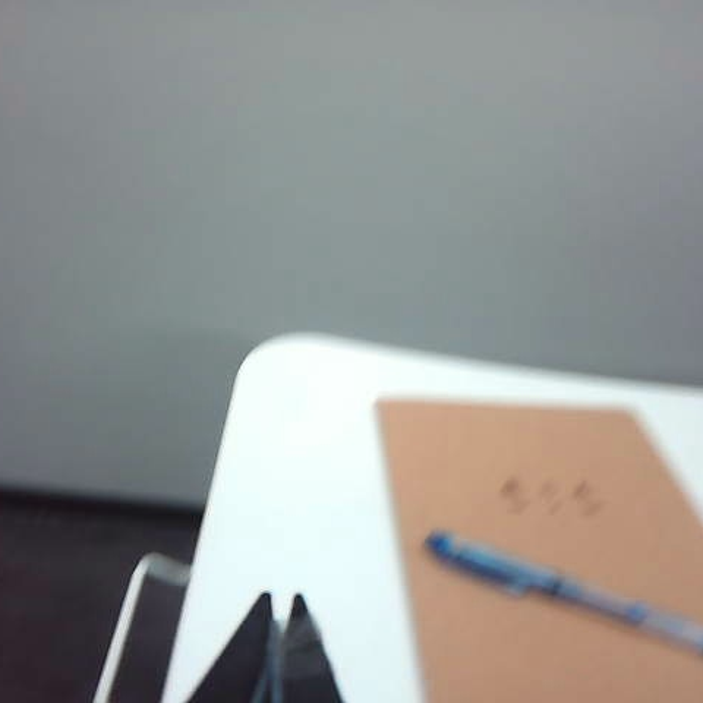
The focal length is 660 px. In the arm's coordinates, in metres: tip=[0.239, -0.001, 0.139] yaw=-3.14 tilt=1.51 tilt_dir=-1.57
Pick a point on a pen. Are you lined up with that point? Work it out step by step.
Pen: pixel (580, 592)
Going straight down, the gripper lands: below the picture
Error right in the picture ≈ 0.134 m
Error up in the picture ≈ 0.154 m
Picture right, in the arm's axes = (cos(yaw), sin(yaw)) = (cos(-3.14), sin(-3.14)) = (-1.000, -0.002)
Picture up, in the arm's axes = (-sin(yaw), cos(yaw)) = (0.002, -1.000)
Move = error right × picture right + error up × picture up = 0.134 × (-1.000, -0.002) + 0.154 × (0.002, -1.000) = (-0.134, -0.154) m
Goal = tip + move = (0.239, -0.001) + (-0.134, -0.154) = (0.105, -0.155) m
Distance to move = √((-0.134)² + (-0.154)²) = 0.204 m
Lined up (within 0.02 m)? 0.204 ≥ 0.02, so no
